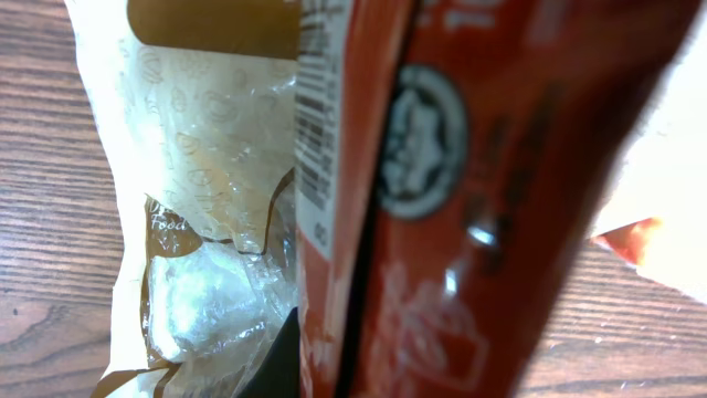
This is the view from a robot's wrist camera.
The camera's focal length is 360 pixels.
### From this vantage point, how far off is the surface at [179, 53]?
9.8cm

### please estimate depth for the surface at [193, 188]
10.9cm

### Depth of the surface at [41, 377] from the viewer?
13.9cm

